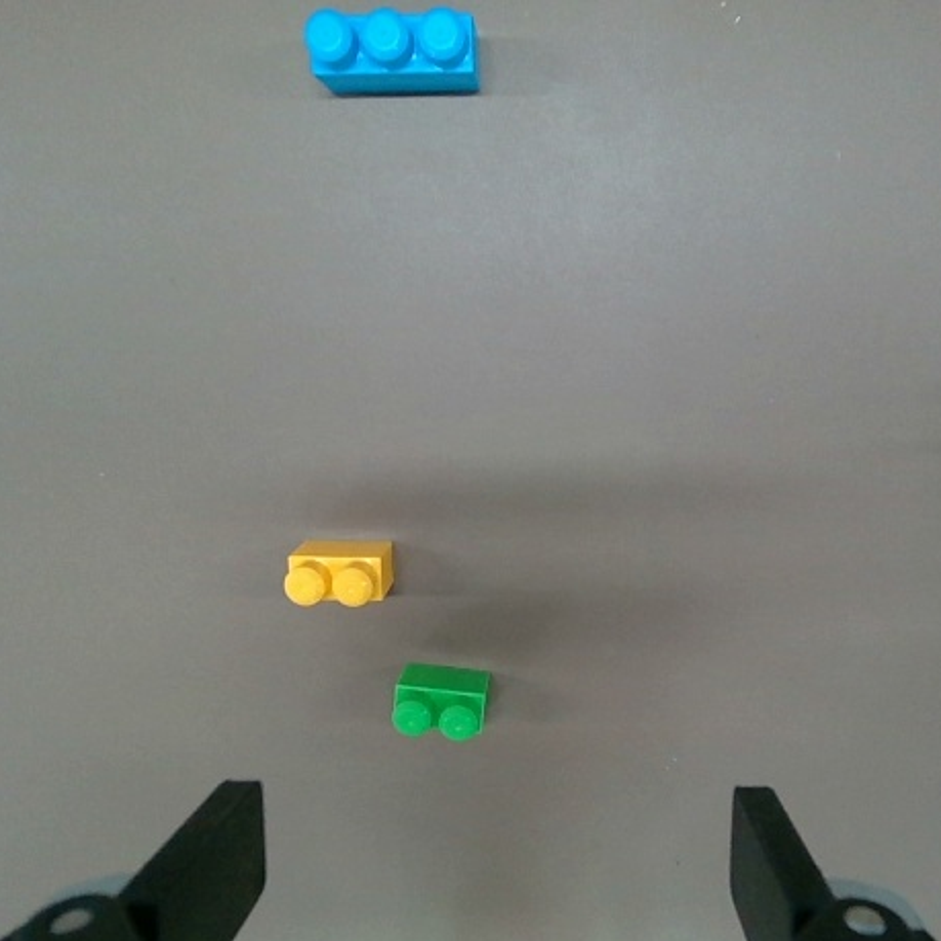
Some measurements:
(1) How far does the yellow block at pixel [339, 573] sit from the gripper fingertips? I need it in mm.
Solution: Distance is 389 millimeters.
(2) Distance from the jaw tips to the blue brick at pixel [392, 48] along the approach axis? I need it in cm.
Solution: 30.9 centimeters from the fingertips.
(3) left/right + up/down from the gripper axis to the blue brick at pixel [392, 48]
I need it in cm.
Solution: Go 8.0 centimeters left and 29.3 centimeters up.
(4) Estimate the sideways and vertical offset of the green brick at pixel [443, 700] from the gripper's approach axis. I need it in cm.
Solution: Move 6.4 centimeters left and 10.7 centimeters down.
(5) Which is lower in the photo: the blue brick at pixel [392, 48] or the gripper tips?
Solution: The gripper tips are lower in the photo.
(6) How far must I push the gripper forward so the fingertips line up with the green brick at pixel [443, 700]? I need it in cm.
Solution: Approximately 37.2 centimeters.
